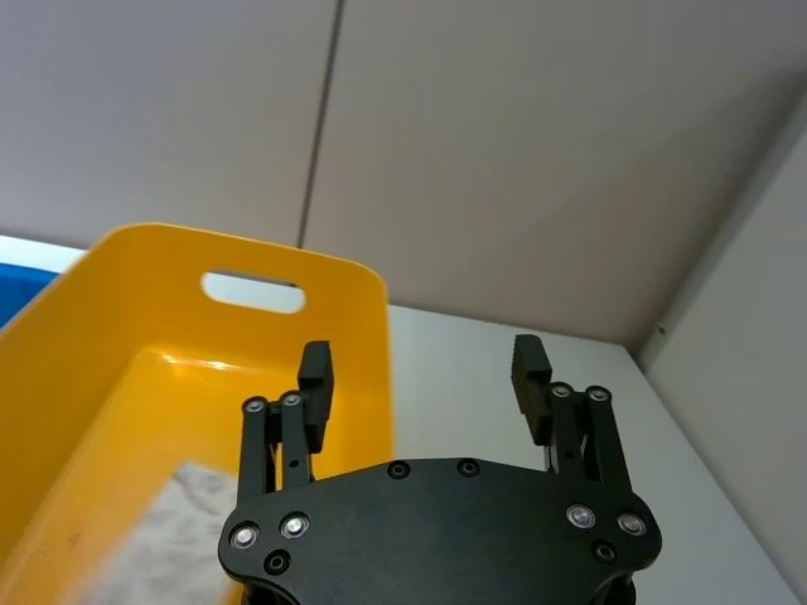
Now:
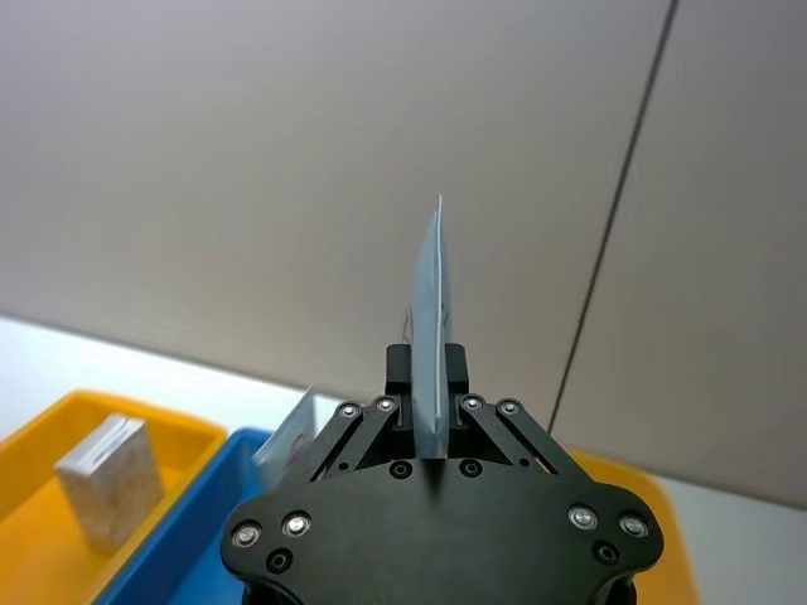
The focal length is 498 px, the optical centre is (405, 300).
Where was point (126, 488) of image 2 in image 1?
out of view
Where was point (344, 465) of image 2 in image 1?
on the gripper
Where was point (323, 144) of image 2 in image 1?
out of view
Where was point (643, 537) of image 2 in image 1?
on the gripper
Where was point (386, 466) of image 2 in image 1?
on the gripper
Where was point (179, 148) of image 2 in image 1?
out of view
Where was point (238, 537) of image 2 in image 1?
on the gripper
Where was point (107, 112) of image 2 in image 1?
out of view
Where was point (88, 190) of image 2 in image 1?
out of view
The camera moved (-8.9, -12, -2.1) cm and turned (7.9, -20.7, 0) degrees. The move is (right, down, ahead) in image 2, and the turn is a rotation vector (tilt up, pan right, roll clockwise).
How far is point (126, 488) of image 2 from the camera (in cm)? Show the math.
Same point in image 1: out of view, so can't triangulate
Depth ≈ 39.8 cm
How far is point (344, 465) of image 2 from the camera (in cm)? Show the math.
Same point in image 1: it moves with the camera, so can't triangulate
Depth ≈ 13.3 cm
